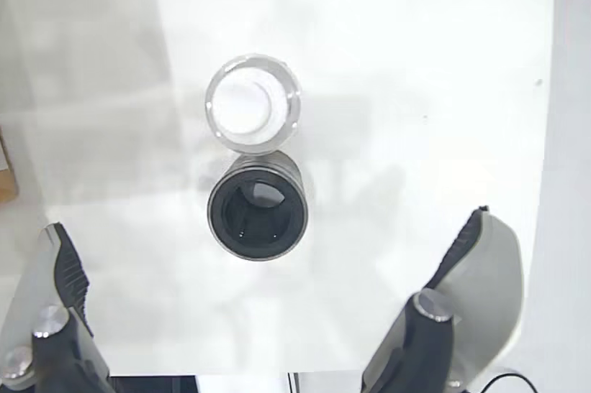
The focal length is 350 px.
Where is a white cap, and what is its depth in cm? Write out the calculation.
Location: (250, 107)
Opposite edges: (212, 95), (286, 116)
Size in the image = √((286 − 212)² + (116 − 95)²) = 77 px
Actual size ≈ 2.5 cm
Depth = focal length × actual size / size in the image = 350 × 2.5 / 77 = 11.4 cm
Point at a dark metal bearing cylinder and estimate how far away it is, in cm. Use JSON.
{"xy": [256, 207], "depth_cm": 24.4}
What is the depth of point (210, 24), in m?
0.214
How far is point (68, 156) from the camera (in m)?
0.250
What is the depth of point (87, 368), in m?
0.075
